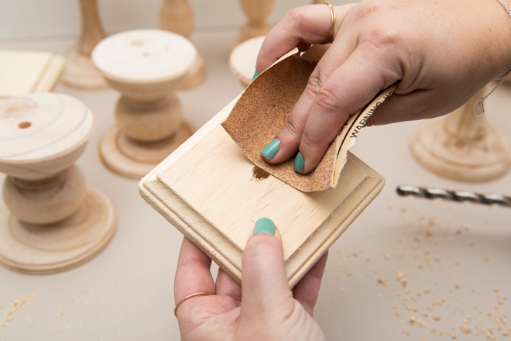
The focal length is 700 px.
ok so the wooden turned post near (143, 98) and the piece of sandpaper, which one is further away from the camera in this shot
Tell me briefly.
The wooden turned post is further.

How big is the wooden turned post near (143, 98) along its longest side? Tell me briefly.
10.2 cm, roughly.

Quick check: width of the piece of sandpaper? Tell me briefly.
Close to 5.9 cm.

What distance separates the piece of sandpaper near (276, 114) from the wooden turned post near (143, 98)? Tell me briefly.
About 14.5 cm apart.

